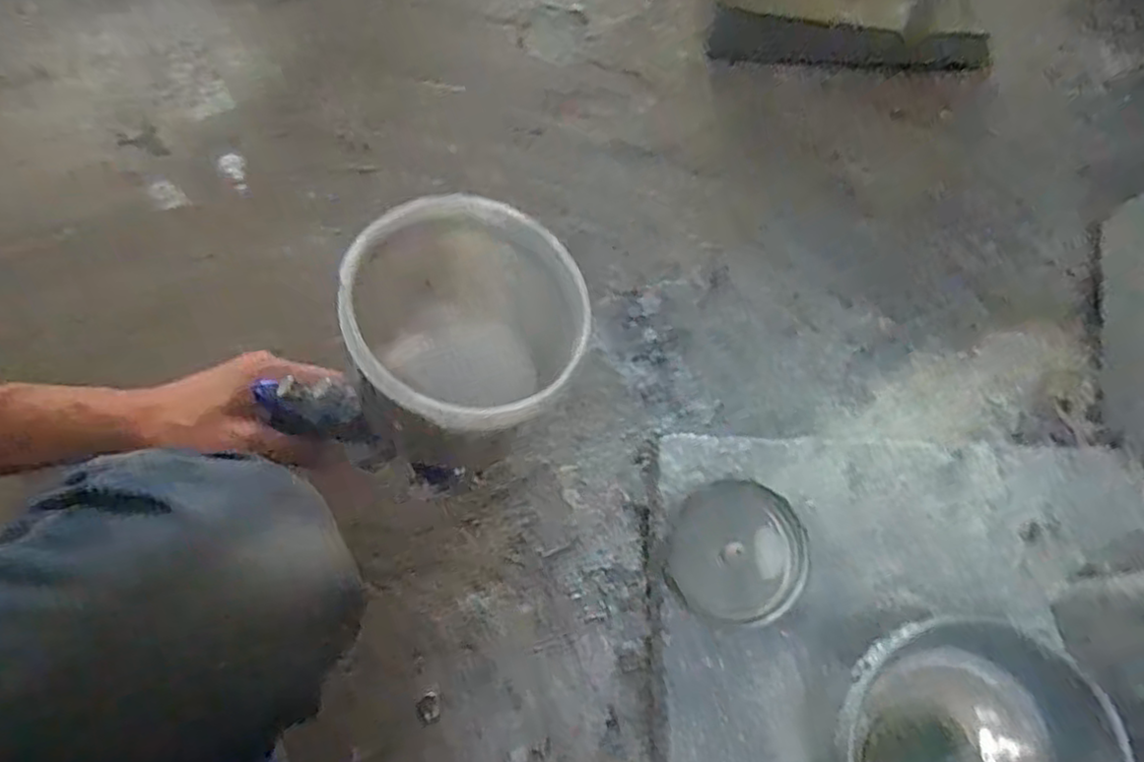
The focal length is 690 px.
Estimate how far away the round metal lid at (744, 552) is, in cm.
49.9
